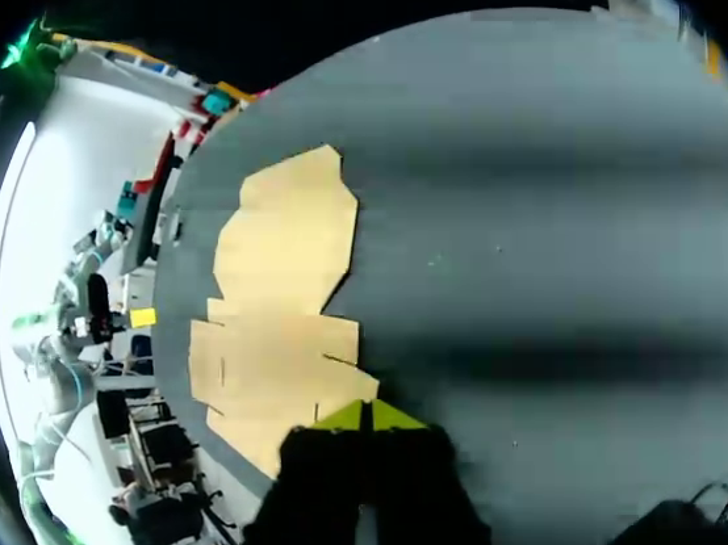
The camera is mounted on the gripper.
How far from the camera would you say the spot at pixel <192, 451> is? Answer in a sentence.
The spot at pixel <192, 451> appears at a camera distance of 203.9 cm.
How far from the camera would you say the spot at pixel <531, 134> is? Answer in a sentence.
The spot at pixel <531, 134> appears at a camera distance of 17.0 cm.
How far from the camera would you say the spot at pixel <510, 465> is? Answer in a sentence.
The spot at pixel <510, 465> appears at a camera distance of 13.9 cm.
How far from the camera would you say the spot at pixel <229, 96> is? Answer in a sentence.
The spot at pixel <229, 96> appears at a camera distance of 207.8 cm.
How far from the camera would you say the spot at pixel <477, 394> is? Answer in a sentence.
The spot at pixel <477, 394> appears at a camera distance of 16.6 cm.
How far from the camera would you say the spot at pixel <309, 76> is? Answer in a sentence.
The spot at pixel <309, 76> appears at a camera distance of 35.8 cm.
